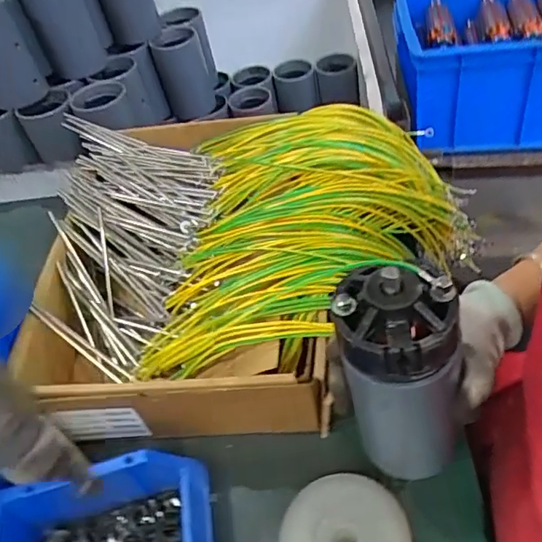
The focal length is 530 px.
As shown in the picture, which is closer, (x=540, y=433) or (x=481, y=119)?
(x=540, y=433)

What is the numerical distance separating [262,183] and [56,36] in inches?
16.23

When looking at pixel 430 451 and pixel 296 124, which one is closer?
pixel 430 451

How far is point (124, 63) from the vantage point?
0.789m

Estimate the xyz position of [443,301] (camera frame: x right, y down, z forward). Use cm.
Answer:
(9.8, 1.7, 29.6)

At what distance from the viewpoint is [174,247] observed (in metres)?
0.569

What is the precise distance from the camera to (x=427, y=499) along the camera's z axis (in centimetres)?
42.6

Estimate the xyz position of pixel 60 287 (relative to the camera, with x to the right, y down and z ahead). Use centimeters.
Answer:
(-20.4, 1.5, 53.5)

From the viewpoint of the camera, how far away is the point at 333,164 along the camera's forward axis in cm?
55.6

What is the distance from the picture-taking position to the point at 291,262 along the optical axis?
478 millimetres

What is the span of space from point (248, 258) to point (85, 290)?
0.173m

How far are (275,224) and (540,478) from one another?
1.001 feet

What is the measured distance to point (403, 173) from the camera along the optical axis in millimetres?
574

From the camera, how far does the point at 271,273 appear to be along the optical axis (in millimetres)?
475

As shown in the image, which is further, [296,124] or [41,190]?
[41,190]

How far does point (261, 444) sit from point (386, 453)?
0.447 feet

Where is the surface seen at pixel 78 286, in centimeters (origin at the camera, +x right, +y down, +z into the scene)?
(-19.0, 1.4, 54.3)

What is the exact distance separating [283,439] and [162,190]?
12.12 inches

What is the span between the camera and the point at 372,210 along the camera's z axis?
52.4 centimetres

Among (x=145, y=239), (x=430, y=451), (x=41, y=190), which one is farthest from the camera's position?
(x=41, y=190)

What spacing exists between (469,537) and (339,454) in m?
0.117

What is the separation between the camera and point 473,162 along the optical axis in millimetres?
774

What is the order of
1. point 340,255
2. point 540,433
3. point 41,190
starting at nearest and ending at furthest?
1. point 540,433
2. point 340,255
3. point 41,190
